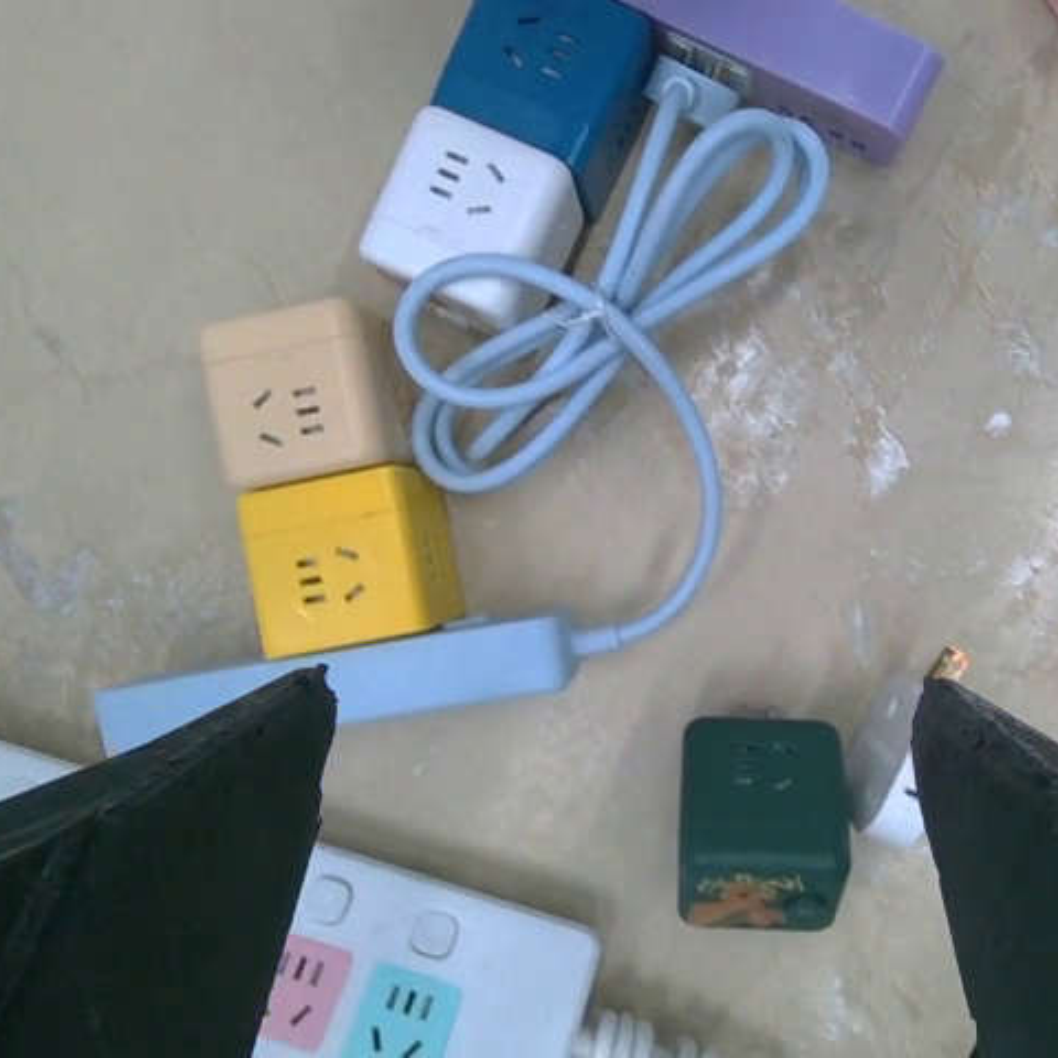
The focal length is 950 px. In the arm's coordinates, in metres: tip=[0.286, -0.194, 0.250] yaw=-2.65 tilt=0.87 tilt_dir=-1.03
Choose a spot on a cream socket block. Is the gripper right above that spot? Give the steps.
Cream socket block: at (298, 384)
Going straight down, the gripper lands at: (678, 619)
Offset right in the image ~ -0.124 m
Offset up in the image ~ 0.079 m
Image right, in the arm's axes = (cos(yaw), sin(yaw)) = (cos(-2.65), sin(-2.65)) = (-0.882, -0.472)
Image up, in the arm's axes = (-sin(yaw), cos(yaw)) = (0.472, -0.882)
Move = offset right * image right + offset up * image up = -0.124 * (-0.882, -0.472) + 0.079 * (0.472, -0.882) = (0.147, -0.011) m
New position = tip + move = (0.286, -0.194) + (0.147, -0.011) = (0.433, -0.205) m
Distance to move = sqrt(0.147**2 + (-0.011)**2) = 0.147 m
Lined up (within 0.02 m)? 0.147 >= 0.02, so no
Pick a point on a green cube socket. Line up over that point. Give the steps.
Green cube socket: at (765, 860)
Going straight down, the gripper lands at: (678, 619)
Offset right in the image ~ 0.030 m
Offset up in the image ~ -0.075 m
Image right, in the arm's axes = (cos(yaw), sin(yaw)) = (cos(-2.65), sin(-2.65)) = (-0.882, -0.472)
Image up, in the arm's axes = (-sin(yaw), cos(yaw)) = (0.472, -0.882)
Move = offset right * image right + offset up * image up = 0.030 * (-0.882, -0.472) + (-0.075) * (0.472, -0.882) = (-0.062, 0.052) m
New position = tip + move = (0.286, -0.194) + (-0.062, 0.052) = (0.224, -0.142) m
Distance to move = sqrt((-0.062)**2 + 0.052**2) = 0.081 m
Lined up before moving (within 0.02 m)? 0.081 >= 0.02, so no
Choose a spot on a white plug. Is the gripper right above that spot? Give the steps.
White plug: at (481, 197)
Going straight down, the gripper lands at: (678, 619)
Offset right in the image ~ -0.063 m
Offset up in the image ~ 0.140 m
Image right, in the arm's axes = (cos(yaw), sin(yaw)) = (cos(-2.65), sin(-2.65)) = (-0.882, -0.472)
Image up, in the arm's axes = (-sin(yaw), cos(yaw)) = (0.472, -0.882)
Move = offset right * image right + offset up * image up = -0.063 * (-0.882, -0.472) + 0.140 * (0.472, -0.882) = (0.122, -0.094) m
New position = tip + move = (0.286, -0.194) + (0.122, -0.094) = (0.408, -0.288) m
Distance to move = sqrt(0.122**2 + (-0.094)**2) = 0.154 m
Lined up (within 0.02 m)? 0.154 >= 0.02, so no
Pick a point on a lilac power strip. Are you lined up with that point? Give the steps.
Lilac power strip: at (818, 65)
Going straight down, the gripper lands at: (678, 619)
Offset right in the image ~ 0.049 m
Offset up in the image ~ 0.194 m
Image right, in the arm's axes = (cos(yaw), sin(yaw)) = (cos(-2.65), sin(-2.65)) = (-0.882, -0.472)
Image up, in the arm's axes = (-sin(yaw), cos(yaw)) = (0.472, -0.882)
Move = offset right * image right + offset up * image up = 0.049 * (-0.882, -0.472) + 0.194 * (0.472, -0.882) = (0.048, -0.194) m
New position = tip + move = (0.286, -0.194) + (0.048, -0.194) = (0.334, -0.388) m
Distance to move = sqrt(0.048**2 + (-0.194)**2) = 0.200 m
Lined up (within 0.02 m)? 0.200 >= 0.02, so no
